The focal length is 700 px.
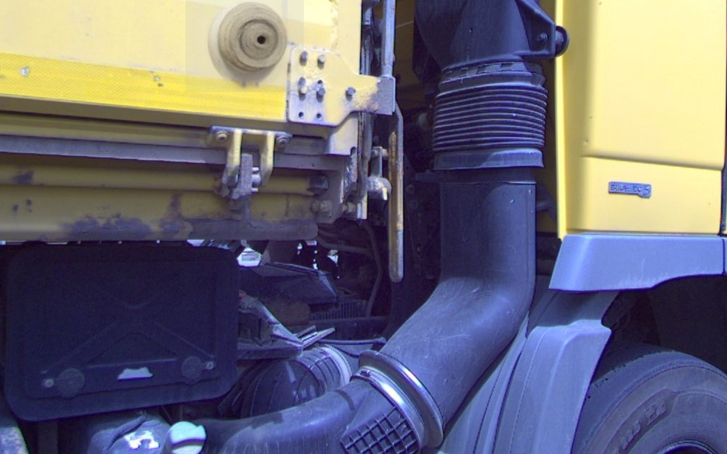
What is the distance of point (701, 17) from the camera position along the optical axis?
1754mm

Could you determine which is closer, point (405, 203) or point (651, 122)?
point (651, 122)

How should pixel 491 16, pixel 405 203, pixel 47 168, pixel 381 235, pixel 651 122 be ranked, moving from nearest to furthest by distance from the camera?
pixel 47 168 → pixel 651 122 → pixel 491 16 → pixel 405 203 → pixel 381 235

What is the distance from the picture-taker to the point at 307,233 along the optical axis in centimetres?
288

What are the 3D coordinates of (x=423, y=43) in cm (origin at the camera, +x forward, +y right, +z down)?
(182, 16, -46)

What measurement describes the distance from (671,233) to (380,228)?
0.86m

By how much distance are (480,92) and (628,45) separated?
0.36 meters

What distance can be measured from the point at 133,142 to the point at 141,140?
0.24ft

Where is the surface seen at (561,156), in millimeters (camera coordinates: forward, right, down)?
(1664, 460, -160)

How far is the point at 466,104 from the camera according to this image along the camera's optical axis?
1612mm

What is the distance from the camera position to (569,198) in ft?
5.59

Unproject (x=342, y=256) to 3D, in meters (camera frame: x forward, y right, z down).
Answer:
(2.73, -0.08, 0.11)

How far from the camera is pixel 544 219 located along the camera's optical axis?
1772mm

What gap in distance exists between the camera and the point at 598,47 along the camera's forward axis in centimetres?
147

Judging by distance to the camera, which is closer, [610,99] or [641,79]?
[610,99]

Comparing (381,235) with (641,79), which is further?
(381,235)

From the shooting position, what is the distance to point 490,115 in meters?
1.60

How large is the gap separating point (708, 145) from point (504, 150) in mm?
550

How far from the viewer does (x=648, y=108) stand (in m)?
1.65

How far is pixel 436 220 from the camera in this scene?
1776 millimetres

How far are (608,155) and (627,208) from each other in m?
0.16

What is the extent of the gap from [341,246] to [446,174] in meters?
1.01

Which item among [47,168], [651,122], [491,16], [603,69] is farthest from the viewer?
[491,16]
